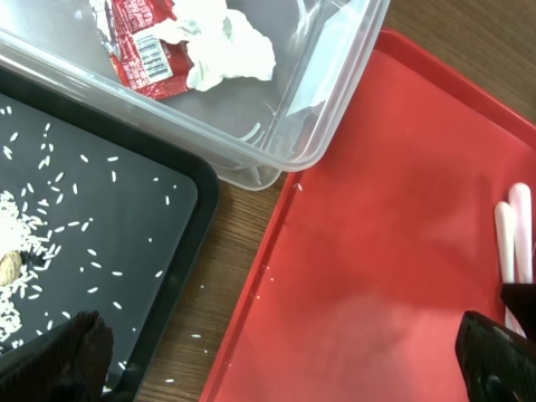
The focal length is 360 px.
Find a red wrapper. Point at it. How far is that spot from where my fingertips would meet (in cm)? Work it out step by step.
Where the fingertips would meet: pixel (280, 330), depth ≈ 9.5 cm
Red wrapper: pixel (151, 66), depth ≈ 24.4 cm
Forward = object depth - fingertip depth = 24.4 - 9.5 = 14.9 cm
Right of the fingertips ≈ -8.9 cm
Down from the fingertips ≈ -12.5 cm
Total distance = sqrt(forward^2 + right^2 + down^2) = sqrt(14.9^2 + (-8.9)^2 + (-12.5)^2) = 21.4 cm
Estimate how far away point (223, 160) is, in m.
0.26
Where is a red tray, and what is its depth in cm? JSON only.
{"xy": [374, 268], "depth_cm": 31.6}
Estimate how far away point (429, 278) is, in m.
0.34
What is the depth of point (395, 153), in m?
0.32
